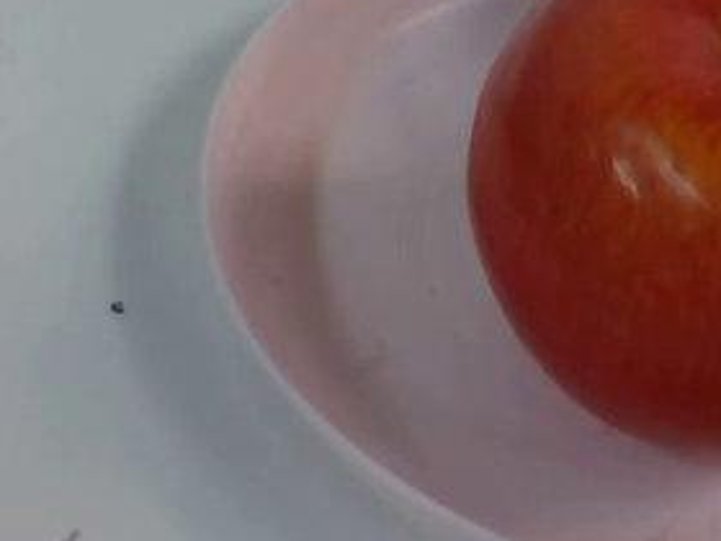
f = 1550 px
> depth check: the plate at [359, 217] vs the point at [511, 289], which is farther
The plate at [359, 217].
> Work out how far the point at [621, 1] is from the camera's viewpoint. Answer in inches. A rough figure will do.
Approximately 9 inches.
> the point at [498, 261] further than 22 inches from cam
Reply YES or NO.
NO.
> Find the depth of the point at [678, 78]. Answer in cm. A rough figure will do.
Approximately 21 centimeters.
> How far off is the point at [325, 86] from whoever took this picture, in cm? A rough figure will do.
Approximately 31 centimeters.
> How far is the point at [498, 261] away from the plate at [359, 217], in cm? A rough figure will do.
Approximately 6 centimeters.
